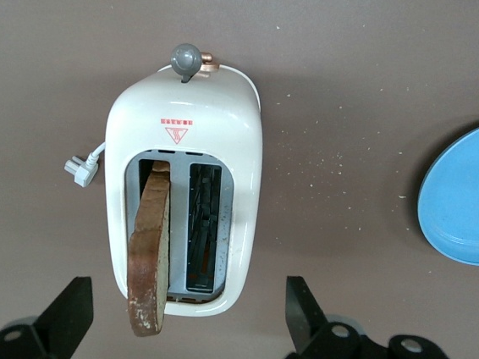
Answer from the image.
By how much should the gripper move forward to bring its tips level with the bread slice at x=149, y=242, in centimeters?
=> 5.4 centimeters along the approach axis.
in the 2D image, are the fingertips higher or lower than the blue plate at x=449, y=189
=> The fingertips are lower in the 2D image.
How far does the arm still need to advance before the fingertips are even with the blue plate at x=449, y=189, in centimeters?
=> Estimated 24.1 centimeters.
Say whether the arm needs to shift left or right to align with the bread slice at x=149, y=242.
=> Confirmed: left.
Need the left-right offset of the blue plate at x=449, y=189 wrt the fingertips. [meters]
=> That's 0.307 meters to the right.
